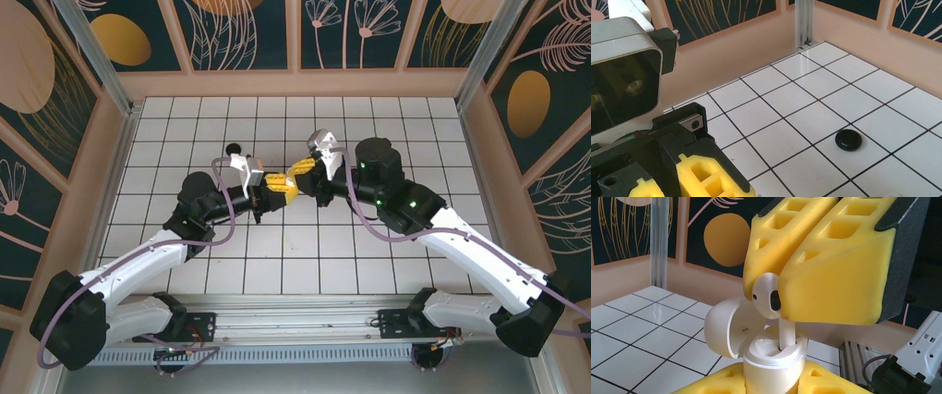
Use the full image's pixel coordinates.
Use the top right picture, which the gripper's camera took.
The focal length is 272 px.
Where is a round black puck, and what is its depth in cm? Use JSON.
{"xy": [849, 139], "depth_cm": 51.6}
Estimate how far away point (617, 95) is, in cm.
11.1
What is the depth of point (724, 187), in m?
0.136
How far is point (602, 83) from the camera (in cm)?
10.1
